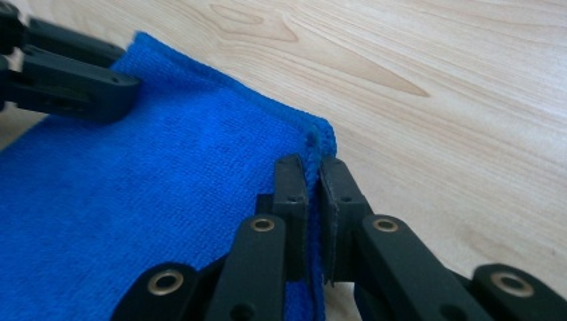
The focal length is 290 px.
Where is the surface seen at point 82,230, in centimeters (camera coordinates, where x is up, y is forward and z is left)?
(-2.3, 9.2, 6.4)

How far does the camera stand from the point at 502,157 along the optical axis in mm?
118

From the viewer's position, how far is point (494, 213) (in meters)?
0.108

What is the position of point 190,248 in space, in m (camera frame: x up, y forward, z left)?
(-0.027, 0.088, 0.028)

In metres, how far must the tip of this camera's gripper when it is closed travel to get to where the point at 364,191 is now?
0.024

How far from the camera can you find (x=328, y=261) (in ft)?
0.257

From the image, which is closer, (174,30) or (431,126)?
(431,126)

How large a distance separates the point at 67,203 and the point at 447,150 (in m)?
0.145

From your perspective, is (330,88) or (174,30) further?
(174,30)

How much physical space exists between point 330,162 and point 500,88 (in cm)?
10.0

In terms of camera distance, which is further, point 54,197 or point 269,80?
point 269,80

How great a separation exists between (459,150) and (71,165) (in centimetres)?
15.3

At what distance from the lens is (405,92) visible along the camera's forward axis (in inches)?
5.34

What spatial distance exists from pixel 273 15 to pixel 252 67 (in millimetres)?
40

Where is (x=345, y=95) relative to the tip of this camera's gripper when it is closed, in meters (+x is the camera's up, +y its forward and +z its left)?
(0.037, 0.025, -0.021)

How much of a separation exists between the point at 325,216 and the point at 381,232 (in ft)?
0.059

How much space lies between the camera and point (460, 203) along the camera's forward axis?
11.1 cm

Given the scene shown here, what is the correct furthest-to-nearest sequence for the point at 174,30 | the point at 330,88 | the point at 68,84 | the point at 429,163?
the point at 174,30, the point at 330,88, the point at 429,163, the point at 68,84

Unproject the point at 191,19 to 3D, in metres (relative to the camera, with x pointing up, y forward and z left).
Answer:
(0.082, 0.169, 0.053)

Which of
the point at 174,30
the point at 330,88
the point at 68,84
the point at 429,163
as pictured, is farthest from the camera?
the point at 174,30

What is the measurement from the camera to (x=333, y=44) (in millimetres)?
152

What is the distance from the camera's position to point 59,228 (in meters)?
0.093

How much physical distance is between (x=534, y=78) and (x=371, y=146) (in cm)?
8.7

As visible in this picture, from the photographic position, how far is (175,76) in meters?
0.124

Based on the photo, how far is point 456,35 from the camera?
0.493 ft

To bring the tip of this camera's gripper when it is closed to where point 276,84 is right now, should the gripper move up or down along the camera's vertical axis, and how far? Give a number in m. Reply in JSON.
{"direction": "up", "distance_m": 0.043}

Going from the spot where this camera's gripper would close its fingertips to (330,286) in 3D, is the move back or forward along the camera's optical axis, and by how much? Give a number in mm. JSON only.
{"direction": "back", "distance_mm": 29}
